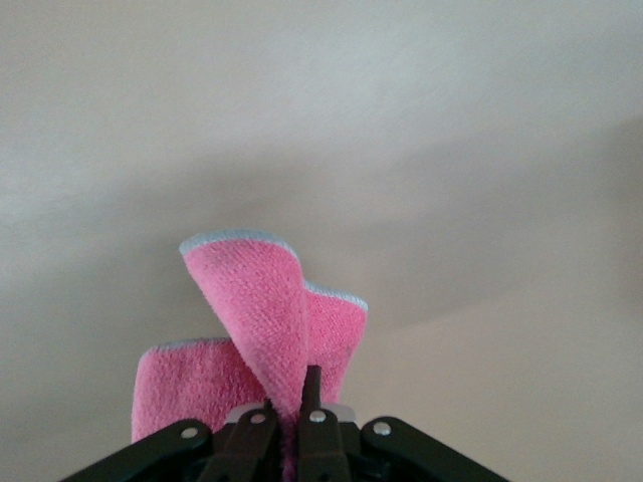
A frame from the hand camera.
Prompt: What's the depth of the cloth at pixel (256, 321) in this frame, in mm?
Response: Depth: 141 mm.

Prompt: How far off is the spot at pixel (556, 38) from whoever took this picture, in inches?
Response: I'd say 12.2 in.

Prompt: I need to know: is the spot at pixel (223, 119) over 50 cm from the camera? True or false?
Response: false

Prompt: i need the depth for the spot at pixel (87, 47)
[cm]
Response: The depth is 28.8 cm.

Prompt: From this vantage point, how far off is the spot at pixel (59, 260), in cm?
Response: I'd say 33.0 cm.

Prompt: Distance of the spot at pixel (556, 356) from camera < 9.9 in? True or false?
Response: false

